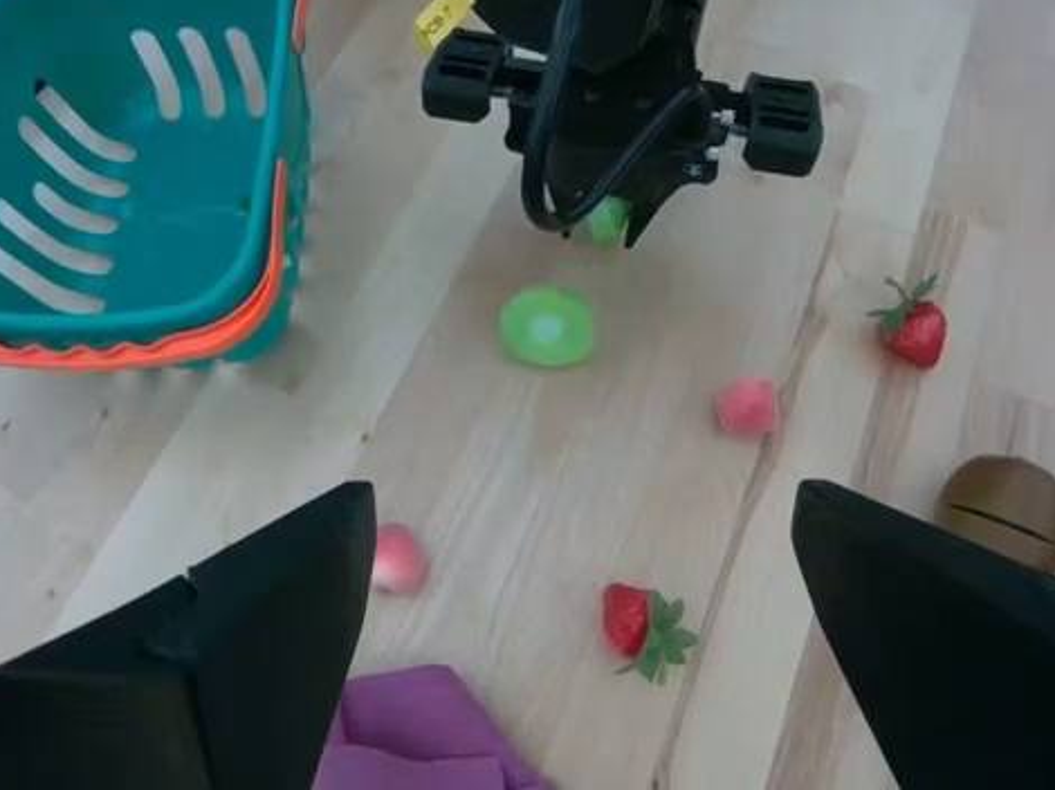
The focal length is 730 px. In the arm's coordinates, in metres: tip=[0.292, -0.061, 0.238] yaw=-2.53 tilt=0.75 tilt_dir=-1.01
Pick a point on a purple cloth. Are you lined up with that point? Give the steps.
Purple cloth: at (414, 737)
Spot straight below the gripper: (525, 639)
Offset right in the image: about -0.048 m
Offset up in the image: about -0.041 m
Image right, in the arm's axes = (cos(yaw), sin(yaw)) = (cos(-2.53), sin(-2.53)) = (-0.819, -0.574)
Image up, in the arm's axes = (-sin(yaw), cos(yaw)) = (0.574, -0.819)
Move = offset right * image right + offset up * image up = -0.048 * (-0.819, -0.574) + (-0.041) * (0.574, -0.819) = (0.016, 0.061) m
New position = tip + move = (0.292, -0.061) + (0.016, 0.061) = (0.308, 0.000) m
Distance to move = sqrt(0.016^2 + 0.061^2) = 0.063 m
Lined up (within 0.02 m)? 0.063 >= 0.02, so no
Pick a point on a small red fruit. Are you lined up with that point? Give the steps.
Small red fruit: at (912, 322)
Spot straight below the gripper: (525, 639)
Offset right in the image: about 0.199 m
Offset up in the image: about 0.153 m
Image right, in the arm's axes = (cos(yaw), sin(yaw)) = (cos(-2.53), sin(-2.53)) = (-0.819, -0.574)
Image up, in the arm's axes = (-sin(yaw), cos(yaw)) = (0.574, -0.819)
Move = offset right * image right + offset up * image up = 0.199 * (-0.819, -0.574) + 0.153 * (0.574, -0.819) = (-0.075, -0.240) m
New position = tip + move = (0.292, -0.061) + (-0.075, -0.240) = (0.217, -0.301) m
Distance to move = sqrt((-0.075)^2 + (-0.240)^2) = 0.251 m
Lined up (within 0.02 m)? 0.251 >= 0.02, so no
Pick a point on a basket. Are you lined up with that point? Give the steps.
Basket: at (108, 140)
Spot straight below the gripper: (525, 639)
Offset right in the image: about -0.248 m
Offset up in the image: about 0.279 m
Image right, in the arm's axes = (cos(yaw), sin(yaw)) = (cos(-2.53), sin(-2.53)) = (-0.819, -0.574)
Image up, in the arm's axes = (-sin(yaw), cos(yaw)) = (0.574, -0.819)
Move = offset right * image right + offset up * image up = -0.248 * (-0.819, -0.574) + 0.279 * (0.574, -0.819) = (0.363, -0.086) m
New position = tip + move = (0.292, -0.061) + (0.363, -0.086) = (0.655, -0.147) m
Distance to move = sqrt(0.363^2 + (-0.086)^2) = 0.373 m
Lined up (within 0.02 m)? 0.373 >= 0.02, so no
